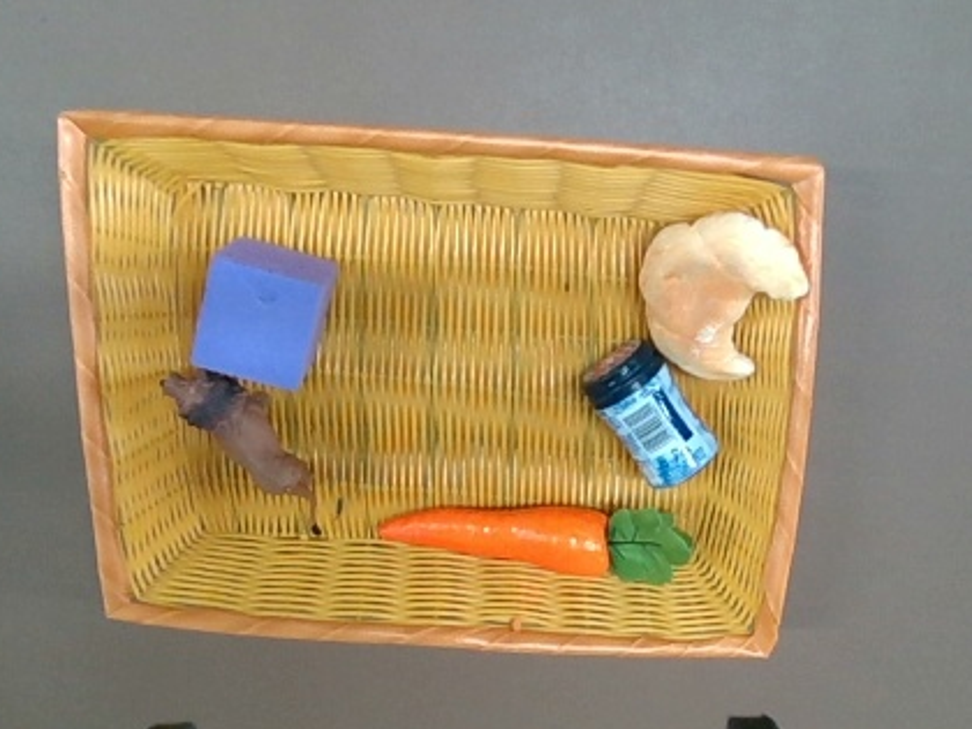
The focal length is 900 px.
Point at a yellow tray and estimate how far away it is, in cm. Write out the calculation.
Position in the image: (487, 251)
Edges: (78, 367), (808, 413)
Size in the image = √((808 − 78)² + (413 − 367)²) = 731 px
Physical size ≈ 39.6 cm
Distance = focal length × physical size / size in the image = 900 × 39.6 / 731 = 48.8 cm
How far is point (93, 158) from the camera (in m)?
0.46
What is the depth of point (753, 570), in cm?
52.9
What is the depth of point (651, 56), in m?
0.51
